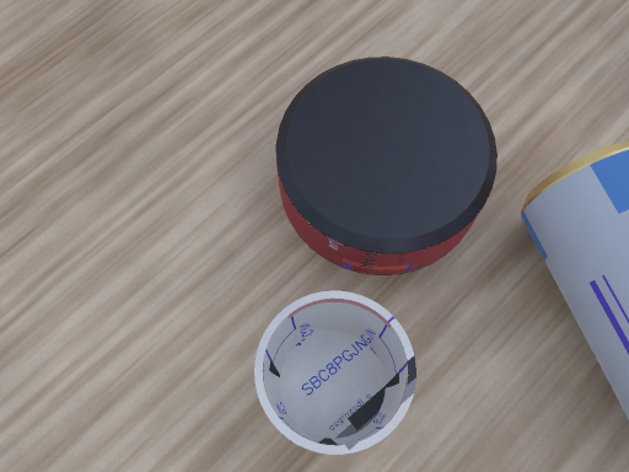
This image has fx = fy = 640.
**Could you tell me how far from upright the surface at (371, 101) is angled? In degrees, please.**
90°

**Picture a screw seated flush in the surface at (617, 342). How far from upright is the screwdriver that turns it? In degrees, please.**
69°

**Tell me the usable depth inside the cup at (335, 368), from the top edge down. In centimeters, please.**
3.2 cm

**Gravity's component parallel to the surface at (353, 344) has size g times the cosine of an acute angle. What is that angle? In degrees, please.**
89°

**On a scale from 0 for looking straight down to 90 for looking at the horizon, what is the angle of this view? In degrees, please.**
21°

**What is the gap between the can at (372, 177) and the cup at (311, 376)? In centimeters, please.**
1.9 cm

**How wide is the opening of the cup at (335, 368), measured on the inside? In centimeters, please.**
4.7 cm

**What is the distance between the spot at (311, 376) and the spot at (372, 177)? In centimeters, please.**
7.7 cm

